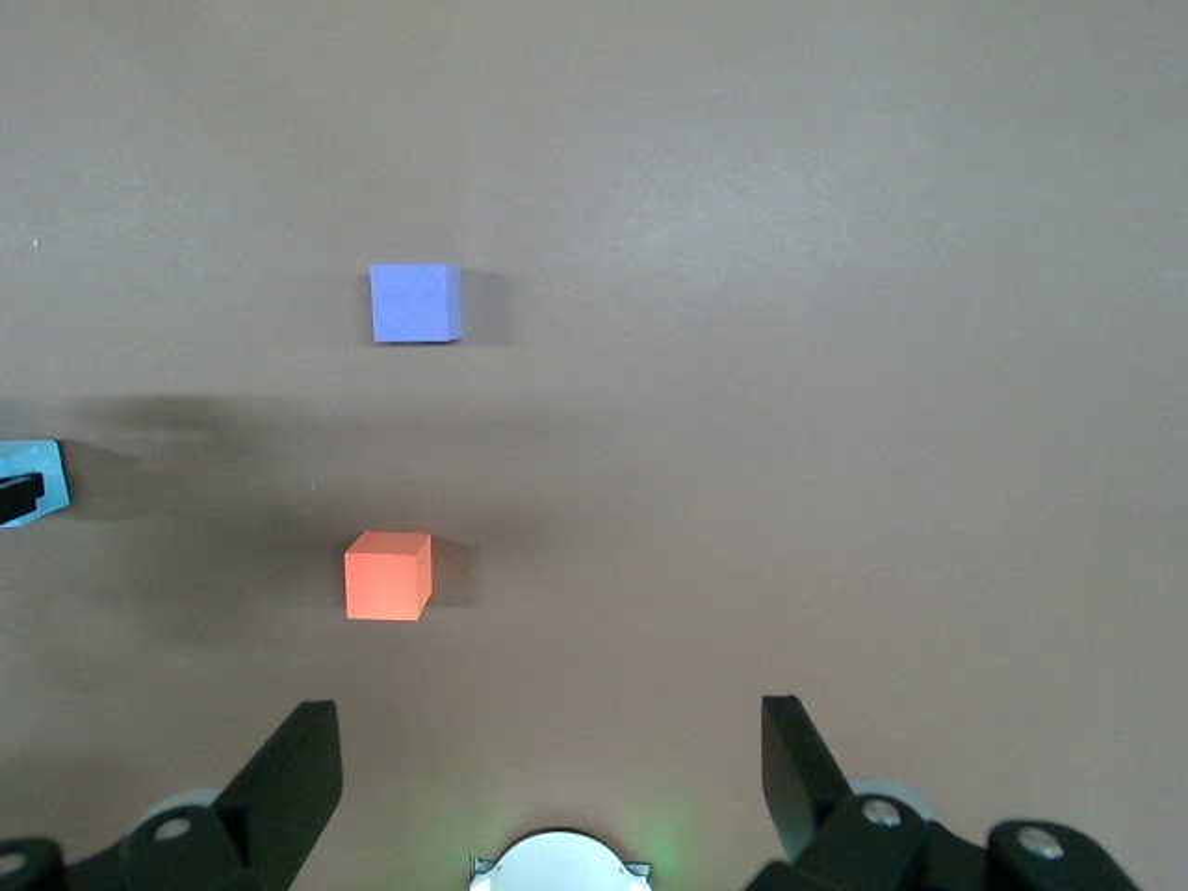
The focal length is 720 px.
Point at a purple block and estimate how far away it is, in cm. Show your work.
Pixel: (413, 303)
Endpoints: (372, 303), (461, 303)
Apparent span = 461 − 372 = 89 px
Real span ≈ 7.0 cm
Depth = focal length × real span / apparent span = 720 × 7.0 / 89 = 56.6 cm
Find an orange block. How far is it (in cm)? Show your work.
Pixel: (390, 576)
Endpoints: (344, 573), (435, 579)
Apparent span = √((435 − 344)² + (579 − 573)²) = 91 px
Real span ≈ 7.9 cm
Depth = focal length × real span / apparent span = 720 × 7.9 / 91 = 62.5 cm
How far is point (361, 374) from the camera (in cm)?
63.8
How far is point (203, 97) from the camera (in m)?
0.592
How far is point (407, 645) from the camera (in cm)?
69.2
